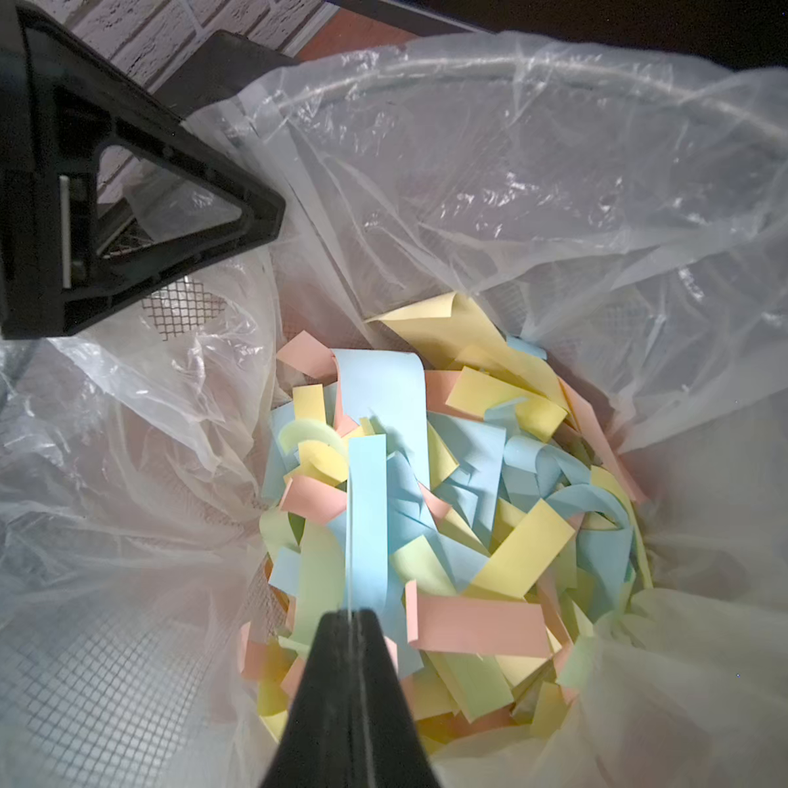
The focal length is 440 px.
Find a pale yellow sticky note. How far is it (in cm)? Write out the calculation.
Pixel: (479, 392)
Opposite edges: (455, 385), (558, 425)
Size in pixels = √((558 - 455)² + (425 - 385)²) = 110 px
Actual size ≈ 5.0 cm
Depth = focal length × actual size / size in pixels = 440 × 5.0 / 110 = 20.0 cm
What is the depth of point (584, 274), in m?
0.14
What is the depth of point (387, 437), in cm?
20.4
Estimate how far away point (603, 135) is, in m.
0.11
